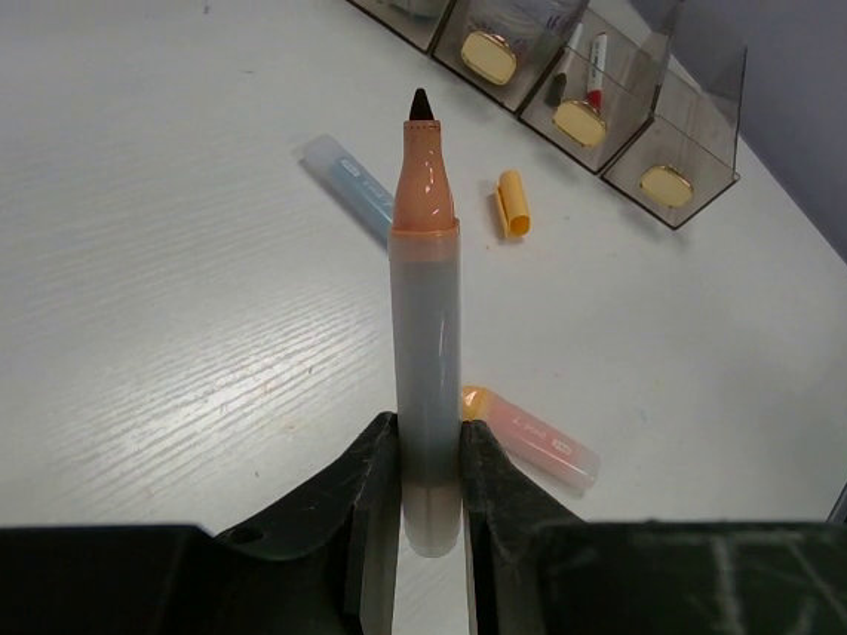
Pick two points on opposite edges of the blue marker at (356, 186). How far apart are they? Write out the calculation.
Real span ≈ 2.2 cm
Edges: (342, 200), (370, 174)
Span in pixels = √((370 - 342)² + (200 - 174)²) = 38 px
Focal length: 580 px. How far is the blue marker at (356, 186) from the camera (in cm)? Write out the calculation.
Distance from the camera = focal length × real span / span in pixels = 580 × 2.2 / 38 = 33.6 cm
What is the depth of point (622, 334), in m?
0.39
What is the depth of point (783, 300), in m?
0.50
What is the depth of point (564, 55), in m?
0.40
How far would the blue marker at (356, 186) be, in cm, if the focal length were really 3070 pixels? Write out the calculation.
Distance from the camera = focal length × real span / span in pixels = 3070 × 2.2 / 38 = 177.7 cm
